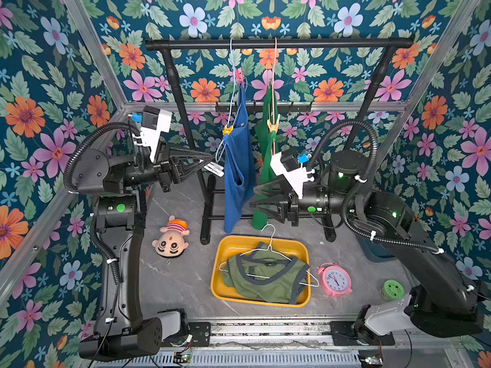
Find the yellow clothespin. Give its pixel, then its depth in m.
(227, 130), 0.588 m
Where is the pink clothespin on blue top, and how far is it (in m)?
(239, 72), 0.856 m
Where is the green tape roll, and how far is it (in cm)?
(395, 291), 79.5 cm
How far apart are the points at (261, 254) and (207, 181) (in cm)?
49.5
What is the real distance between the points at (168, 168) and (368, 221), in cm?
36.3
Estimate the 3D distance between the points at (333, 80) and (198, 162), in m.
0.711
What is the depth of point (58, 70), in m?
0.659
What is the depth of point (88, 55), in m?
0.773
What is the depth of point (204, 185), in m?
0.960
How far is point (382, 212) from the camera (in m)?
0.374
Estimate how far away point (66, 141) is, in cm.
68.7
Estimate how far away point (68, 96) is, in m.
0.693
